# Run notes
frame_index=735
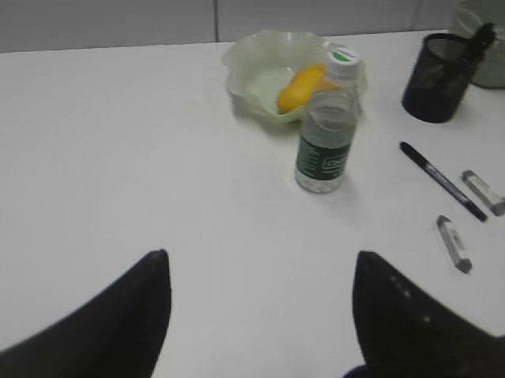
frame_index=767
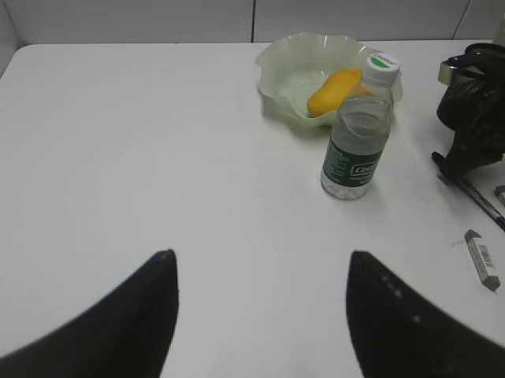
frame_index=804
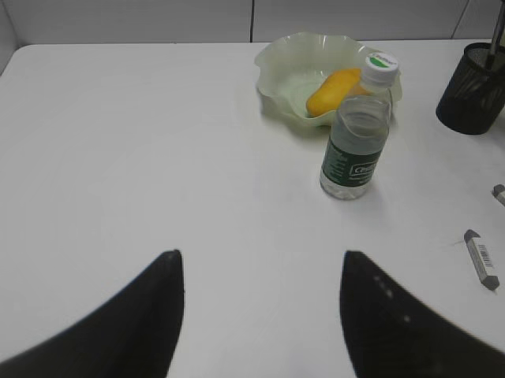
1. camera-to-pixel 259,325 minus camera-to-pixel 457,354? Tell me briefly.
Depth-wise, pixel 259,325 exceeds pixel 457,354 by 284 mm.
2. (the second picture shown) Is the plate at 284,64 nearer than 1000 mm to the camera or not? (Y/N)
Y
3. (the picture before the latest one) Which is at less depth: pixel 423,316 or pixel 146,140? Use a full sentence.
Of pixel 423,316 and pixel 146,140, nearest the camera position is pixel 423,316.
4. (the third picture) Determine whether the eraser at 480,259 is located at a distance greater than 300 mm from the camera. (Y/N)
Y
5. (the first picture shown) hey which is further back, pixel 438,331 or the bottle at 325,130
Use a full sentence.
Between pixel 438,331 and the bottle at 325,130, the greater distance from the camera belongs to the bottle at 325,130.
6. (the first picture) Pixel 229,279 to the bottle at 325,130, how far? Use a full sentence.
The bottle at 325,130 lies at a distance from pixel 229,279 of about 179 mm.
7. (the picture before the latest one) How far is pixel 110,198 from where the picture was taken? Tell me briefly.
The distance from the camera to pixel 110,198 is 441 mm.
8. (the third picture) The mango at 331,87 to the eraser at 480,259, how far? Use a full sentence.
distance from the mango at 331,87 to the eraser at 480,259 is roughly 272 mm
